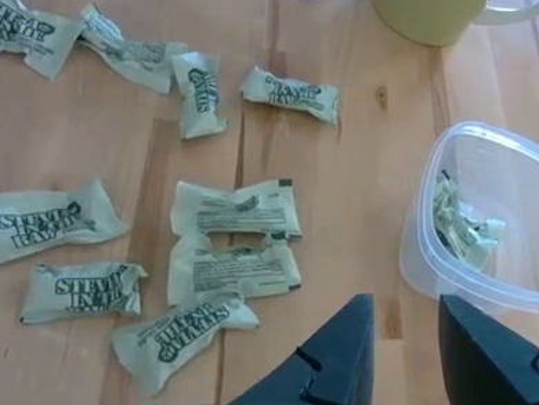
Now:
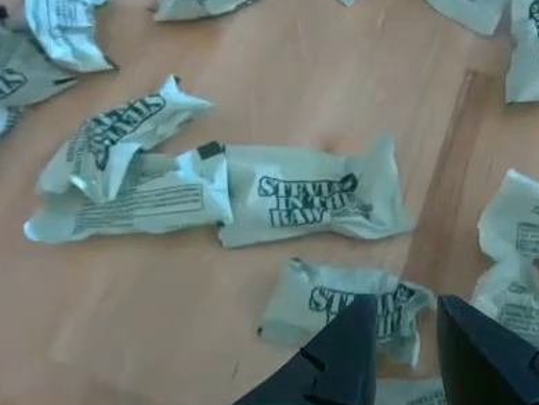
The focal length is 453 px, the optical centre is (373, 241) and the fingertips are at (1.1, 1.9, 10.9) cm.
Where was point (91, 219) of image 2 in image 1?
out of view
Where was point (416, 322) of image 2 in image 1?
[137, 286]
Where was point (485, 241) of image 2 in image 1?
[176, 227]
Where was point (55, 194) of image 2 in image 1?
out of view
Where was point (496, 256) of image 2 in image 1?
[182, 235]
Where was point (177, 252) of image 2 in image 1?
out of view
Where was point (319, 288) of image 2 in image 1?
[61, 279]
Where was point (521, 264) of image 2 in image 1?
[199, 237]
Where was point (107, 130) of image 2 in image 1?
out of view
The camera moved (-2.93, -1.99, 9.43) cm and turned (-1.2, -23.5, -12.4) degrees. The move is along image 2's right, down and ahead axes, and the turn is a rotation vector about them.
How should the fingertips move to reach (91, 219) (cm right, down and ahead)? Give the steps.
Match in image 1: out of view, so can't triangulate
Depth by eye ≈ 12.8 cm
Right of the camera = (x - centre x) × depth / focal length = (91 - 373) × 12.8 / 453 = -8.0 cm
Down from the camera = (y - centre y) × depth / focal length = (219 - 241) × 12.8 / 453 = -0.6 cm
Offset = (right, down, depth) - fingertips = (-8.0, -0.6, 12.8) - (1.1, 1.9, 10.9) = (-9.1, -2.5, 1.9) cm
Is that point where the fingertips would close? no
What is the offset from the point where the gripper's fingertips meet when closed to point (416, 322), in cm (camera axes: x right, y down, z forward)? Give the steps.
Match in image 1: (137, 286)
Lens distortion: small
Without the rotation = (137, 286) rotated by (1.2, 23.5, 12.4) degrees = (337, 245)
Disparity in x = 337 - 416 = -79 px
Pixels from centre = 337 - 373 = -36 px
Depth = (focal length × move right - pixels from centre × move ahead) / disparity = (453 × (-2.93) - (-36) × 9.43) / (-79) = (-1327.29 - (-339.48)) / (-79) = -987.81 / (-79) = 12.5 cm
Right of the camera = (x - centre x) × depth / focal length = (416 - 373) × 12.5 / 453 = 1.2 cm
Down from the camera = (y - centre y) × depth / focal length = (322 - 241) × 12.5 / 453 = 2.2 cm
Offset = (right, down, depth) - fingertips = (1.2, 2.2, 12.5) - (1.1, 1.9, 10.9) = (0.1, 0.3, 1.6) cm
Is that point where the fingertips would close? maybe
